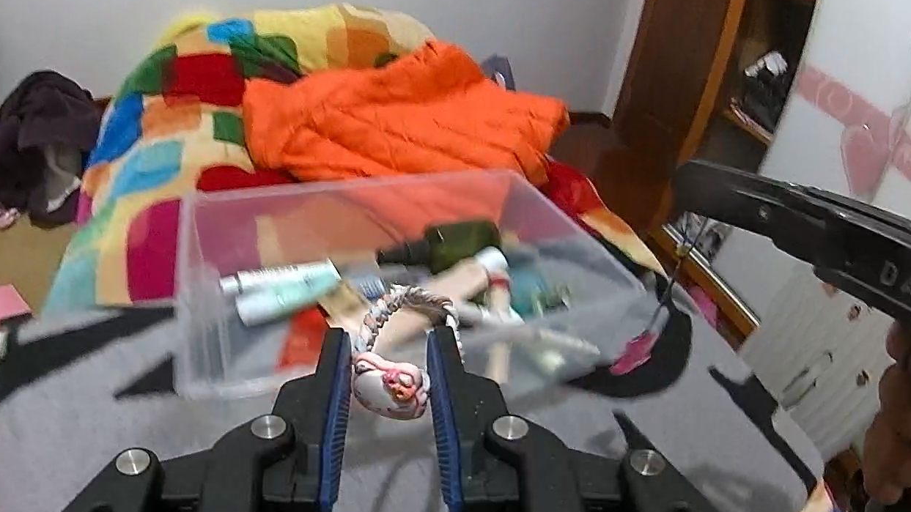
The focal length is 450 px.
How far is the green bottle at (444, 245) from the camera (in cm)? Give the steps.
Real size ≈ 8.0 cm
Edges: (402, 264), (494, 223)
Apparent size = sqrt((494 - 402)^2 + (264 - 223)^2) = 101 px
Distance = focal length * real size / apparent size = 450 * 8.0 / 101 = 35.6 cm
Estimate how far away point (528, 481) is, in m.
0.06
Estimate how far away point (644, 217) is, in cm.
177.0
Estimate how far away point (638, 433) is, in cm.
23.3
